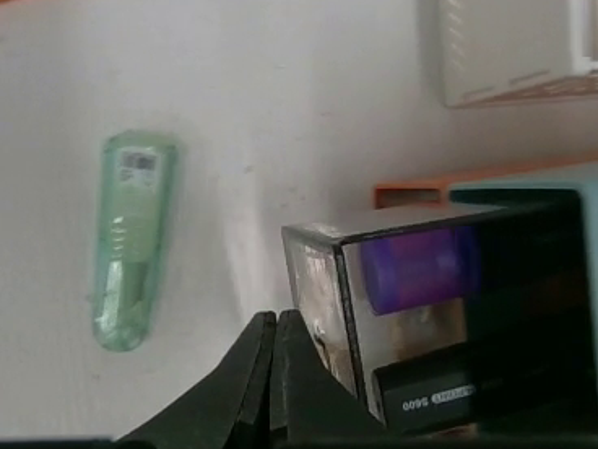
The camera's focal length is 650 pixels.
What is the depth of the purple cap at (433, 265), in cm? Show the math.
Real span: about 3.4 cm
Edges: (364, 279), (477, 257)
Span in pixels = sqrt((477 - 364)^2 + (279 - 257)^2) = 115 px
Depth = focal length * real span / span in pixels = 650 * 3.4 / 115 = 19.2 cm
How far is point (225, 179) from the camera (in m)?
0.267
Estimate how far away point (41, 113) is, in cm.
24.8
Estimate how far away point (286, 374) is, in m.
0.103
